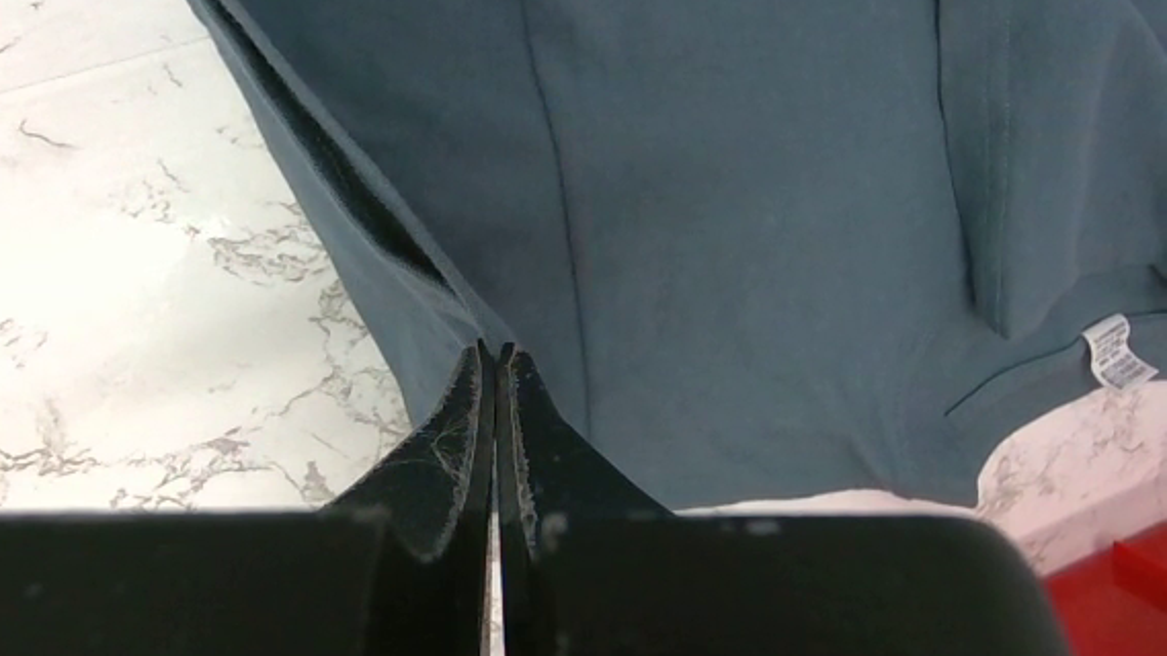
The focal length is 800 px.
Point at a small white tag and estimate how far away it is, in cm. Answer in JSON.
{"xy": [1114, 363], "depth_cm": 32.7}
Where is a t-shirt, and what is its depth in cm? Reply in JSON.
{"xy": [737, 91], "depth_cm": 25.4}
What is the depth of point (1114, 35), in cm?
25.8
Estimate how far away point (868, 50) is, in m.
0.27
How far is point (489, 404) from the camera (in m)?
0.12
